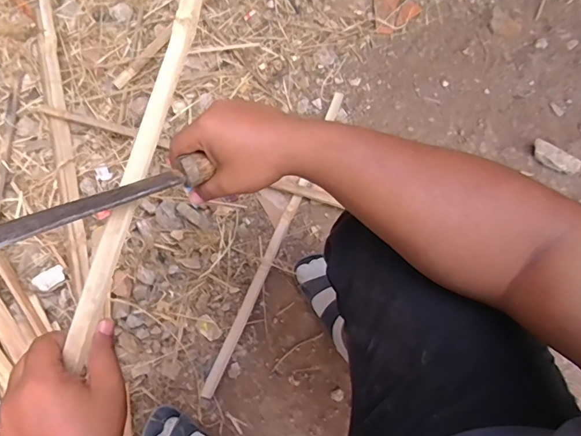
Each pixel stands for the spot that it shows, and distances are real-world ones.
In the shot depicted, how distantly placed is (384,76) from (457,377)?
79.4 cm

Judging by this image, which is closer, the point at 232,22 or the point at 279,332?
the point at 279,332

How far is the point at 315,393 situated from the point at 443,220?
0.56 m

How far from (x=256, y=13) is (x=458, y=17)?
0.50m

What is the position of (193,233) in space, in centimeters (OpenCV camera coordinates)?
(-19.1, 3.0, 85.7)

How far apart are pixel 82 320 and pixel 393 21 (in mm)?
1003

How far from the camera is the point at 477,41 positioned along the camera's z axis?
105.8cm

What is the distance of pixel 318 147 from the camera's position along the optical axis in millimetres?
371

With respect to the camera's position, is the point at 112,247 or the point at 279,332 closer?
the point at 112,247

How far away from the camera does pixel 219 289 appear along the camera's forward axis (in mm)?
841

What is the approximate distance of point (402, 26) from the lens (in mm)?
1078

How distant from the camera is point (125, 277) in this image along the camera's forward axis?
0.82 meters

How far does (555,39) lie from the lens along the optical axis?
107.7cm

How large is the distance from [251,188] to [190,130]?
76 millimetres

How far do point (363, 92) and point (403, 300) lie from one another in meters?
0.70

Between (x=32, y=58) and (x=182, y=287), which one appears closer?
(x=182, y=287)

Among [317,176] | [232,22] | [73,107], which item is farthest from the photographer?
[232,22]

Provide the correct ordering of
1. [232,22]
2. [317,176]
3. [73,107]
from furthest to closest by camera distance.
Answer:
[232,22]
[73,107]
[317,176]

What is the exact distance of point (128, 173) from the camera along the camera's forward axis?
417mm

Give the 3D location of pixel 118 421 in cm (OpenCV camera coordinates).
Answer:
(-13.7, 16.2, 34.1)

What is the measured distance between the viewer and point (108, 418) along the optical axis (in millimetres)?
337

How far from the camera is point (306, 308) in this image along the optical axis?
845 millimetres

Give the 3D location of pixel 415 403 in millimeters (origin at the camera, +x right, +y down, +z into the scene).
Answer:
(118, 175, 413)
